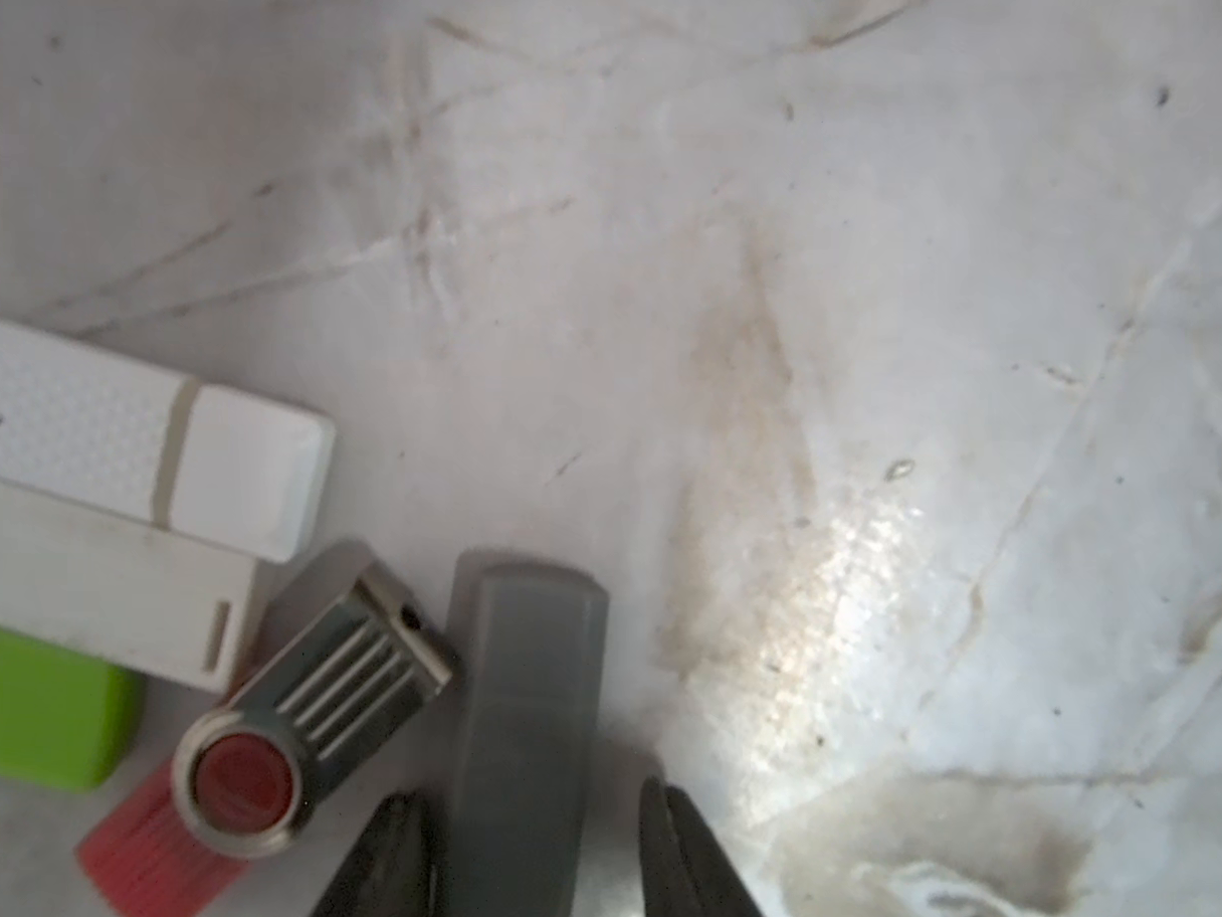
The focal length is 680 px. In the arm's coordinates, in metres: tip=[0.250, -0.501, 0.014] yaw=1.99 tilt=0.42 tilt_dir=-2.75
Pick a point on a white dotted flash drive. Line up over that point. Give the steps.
White dotted flash drive: pixel (23, 405)
Spot straight below the gripper: (540, 814)
Offset right in the image ~ -0.059 m
Offset up in the image ~ 0.055 m
Image right, in the arm's axes = (cos(yaw), sin(yaw)) = (cos(1.99), sin(1.99)) = (-0.407, 0.913)
Image up, in the arm's axes = (-sin(yaw), cos(yaw)) = (-0.913, -0.407)
Move = offset right * image right + offset up * image up = -0.059 * (-0.407, 0.913) + 0.055 * (-0.913, -0.407) = (-0.026, -0.076) m
Target = tip + move = (0.250, -0.501) + (-0.026, -0.076) = (0.224, -0.577) m
Distance to move = sqrt((-0.026)**2 + (-0.076)**2) = 0.080 m
Lined up to begin with (within 0.02 m)? 0.080 >= 0.02, so no
